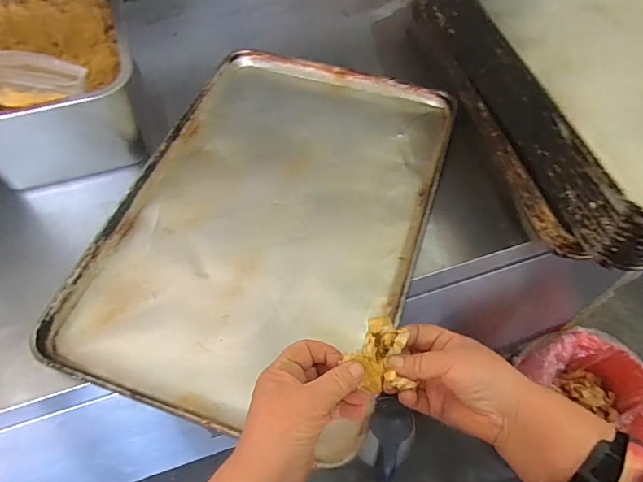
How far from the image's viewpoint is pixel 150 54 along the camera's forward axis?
2.827 ft

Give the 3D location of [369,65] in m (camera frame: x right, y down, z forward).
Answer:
(0.086, -0.313, 0.830)

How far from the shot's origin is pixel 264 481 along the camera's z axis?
0.292 meters

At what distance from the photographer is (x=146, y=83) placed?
2.742 feet

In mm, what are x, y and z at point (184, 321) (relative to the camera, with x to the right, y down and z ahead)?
(-172, 101, 561)

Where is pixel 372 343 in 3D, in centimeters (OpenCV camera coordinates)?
(4.3, 8.7, 38.0)

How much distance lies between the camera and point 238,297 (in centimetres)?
57.9

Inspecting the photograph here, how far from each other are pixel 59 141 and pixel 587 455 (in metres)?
0.702

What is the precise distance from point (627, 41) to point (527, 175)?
0.228 metres

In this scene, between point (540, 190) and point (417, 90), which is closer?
point (540, 190)

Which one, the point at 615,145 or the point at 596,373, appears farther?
the point at 596,373

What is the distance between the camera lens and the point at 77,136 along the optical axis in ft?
2.086

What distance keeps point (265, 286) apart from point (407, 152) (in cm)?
30.7

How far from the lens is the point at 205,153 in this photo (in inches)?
27.71

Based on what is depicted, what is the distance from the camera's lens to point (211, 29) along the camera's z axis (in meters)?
0.917

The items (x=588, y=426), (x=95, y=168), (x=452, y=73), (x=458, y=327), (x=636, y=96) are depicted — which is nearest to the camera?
(x=588, y=426)

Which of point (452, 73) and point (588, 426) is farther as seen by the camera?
point (452, 73)

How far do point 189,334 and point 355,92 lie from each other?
0.482 meters

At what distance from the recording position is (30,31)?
2.287 feet

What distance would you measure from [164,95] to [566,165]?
669mm

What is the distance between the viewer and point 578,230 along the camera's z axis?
1.784 ft

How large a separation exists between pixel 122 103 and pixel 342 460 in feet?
1.765

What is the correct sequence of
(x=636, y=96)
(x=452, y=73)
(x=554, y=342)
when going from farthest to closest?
1. (x=554, y=342)
2. (x=452, y=73)
3. (x=636, y=96)
